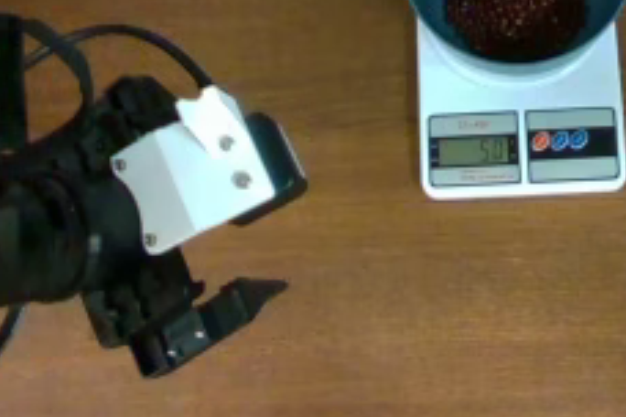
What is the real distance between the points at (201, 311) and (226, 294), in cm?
1.6
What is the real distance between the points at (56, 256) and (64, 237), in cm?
0.9
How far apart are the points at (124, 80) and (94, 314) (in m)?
0.12
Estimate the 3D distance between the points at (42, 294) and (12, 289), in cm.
6.8
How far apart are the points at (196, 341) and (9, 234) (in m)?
0.14
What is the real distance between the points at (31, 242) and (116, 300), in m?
0.08
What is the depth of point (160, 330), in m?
0.61
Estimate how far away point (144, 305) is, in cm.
59.2
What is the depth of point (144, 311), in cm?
59.2
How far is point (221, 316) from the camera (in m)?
0.60
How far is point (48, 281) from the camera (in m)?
0.55
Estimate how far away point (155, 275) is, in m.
0.59
